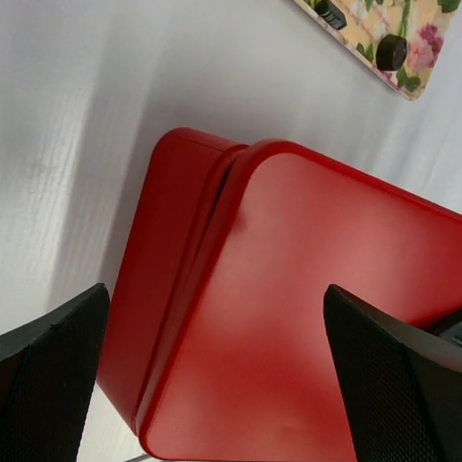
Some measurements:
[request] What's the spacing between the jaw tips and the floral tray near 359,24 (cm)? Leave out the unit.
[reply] 26.5
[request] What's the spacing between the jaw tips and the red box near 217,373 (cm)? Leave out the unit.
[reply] 6.6
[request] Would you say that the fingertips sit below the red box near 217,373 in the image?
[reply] no
